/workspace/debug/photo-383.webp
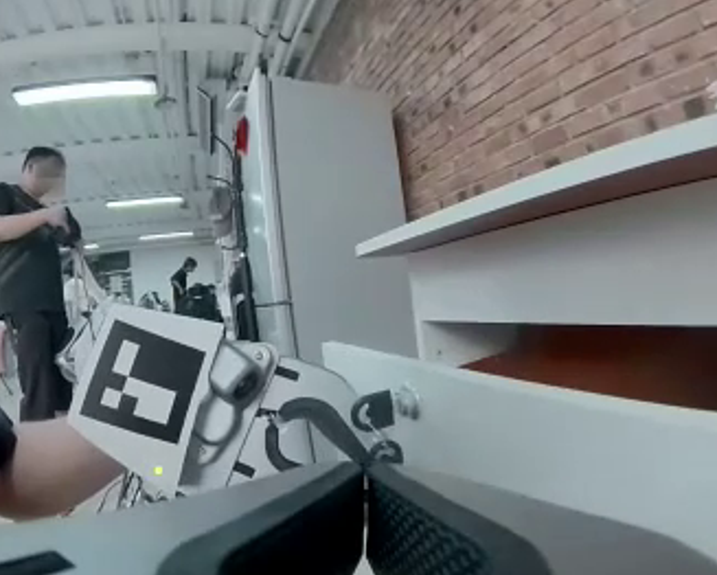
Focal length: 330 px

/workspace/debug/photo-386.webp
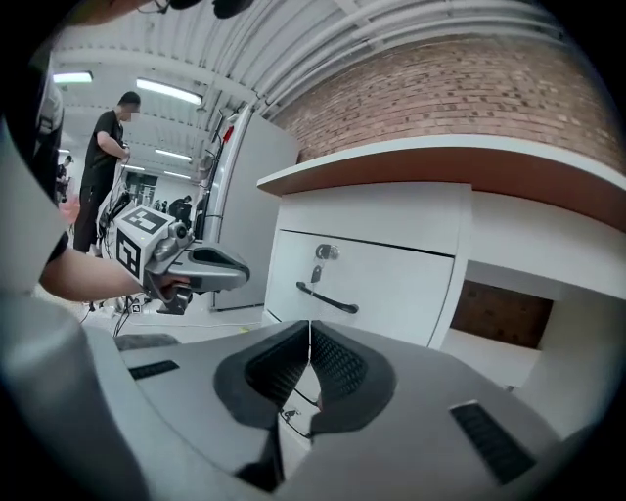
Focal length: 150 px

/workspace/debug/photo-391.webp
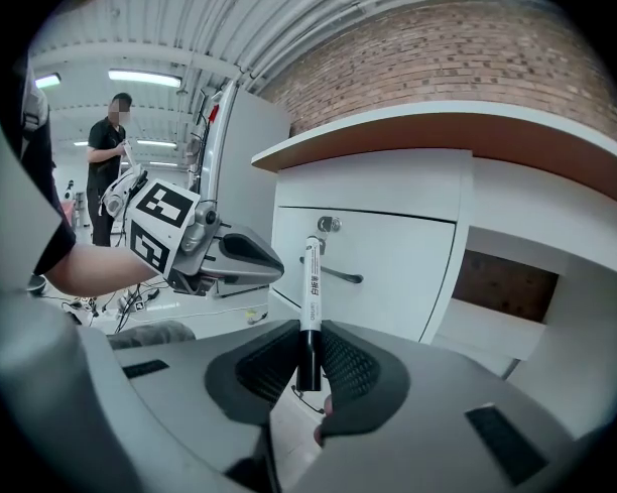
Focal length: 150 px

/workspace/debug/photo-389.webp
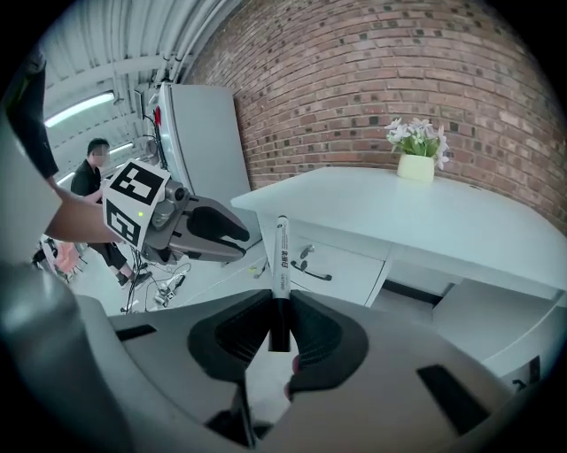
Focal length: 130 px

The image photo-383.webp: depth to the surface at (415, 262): 38 cm
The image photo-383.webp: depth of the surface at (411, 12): 120 cm
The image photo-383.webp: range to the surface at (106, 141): 360 cm
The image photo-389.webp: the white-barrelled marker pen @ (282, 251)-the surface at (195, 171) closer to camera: the white-barrelled marker pen @ (282, 251)
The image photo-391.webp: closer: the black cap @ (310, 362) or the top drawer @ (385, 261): the black cap
